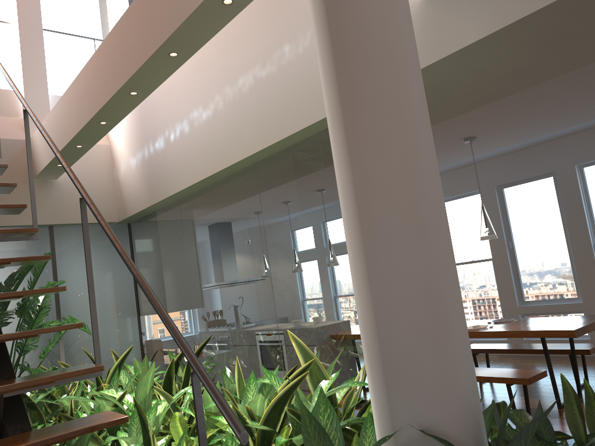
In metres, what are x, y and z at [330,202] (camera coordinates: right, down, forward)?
(0.20, -0.12, 3.06)

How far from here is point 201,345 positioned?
3.85 m

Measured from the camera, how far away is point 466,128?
456 cm

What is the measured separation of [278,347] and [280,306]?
0.95 ft

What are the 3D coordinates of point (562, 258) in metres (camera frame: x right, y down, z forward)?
(3.39, 0.45, 6.58)

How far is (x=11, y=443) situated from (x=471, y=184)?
6.88 metres

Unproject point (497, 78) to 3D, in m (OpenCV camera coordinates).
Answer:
(1.02, -0.74, 2.63)

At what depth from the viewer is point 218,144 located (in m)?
3.74

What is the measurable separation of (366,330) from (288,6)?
7.30 ft

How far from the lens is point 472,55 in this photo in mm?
2285

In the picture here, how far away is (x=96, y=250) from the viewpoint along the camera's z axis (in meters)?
5.20

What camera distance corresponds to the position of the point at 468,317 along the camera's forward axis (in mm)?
7654

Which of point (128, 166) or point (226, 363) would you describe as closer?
point (226, 363)

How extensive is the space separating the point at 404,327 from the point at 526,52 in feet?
5.13

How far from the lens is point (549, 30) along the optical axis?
2142 millimetres

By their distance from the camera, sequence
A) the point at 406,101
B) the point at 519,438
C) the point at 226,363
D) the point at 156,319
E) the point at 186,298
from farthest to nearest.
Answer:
the point at 156,319 → the point at 186,298 → the point at 226,363 → the point at 406,101 → the point at 519,438

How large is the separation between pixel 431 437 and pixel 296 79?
2192 millimetres

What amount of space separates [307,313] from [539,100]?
2.51 meters

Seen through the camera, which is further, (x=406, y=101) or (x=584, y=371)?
(x=584, y=371)

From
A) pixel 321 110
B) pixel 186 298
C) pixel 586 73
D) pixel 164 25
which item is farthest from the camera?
pixel 186 298

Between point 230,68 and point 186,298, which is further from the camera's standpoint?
point 186,298

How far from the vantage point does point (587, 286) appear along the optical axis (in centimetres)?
629

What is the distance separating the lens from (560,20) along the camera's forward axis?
2.06 meters
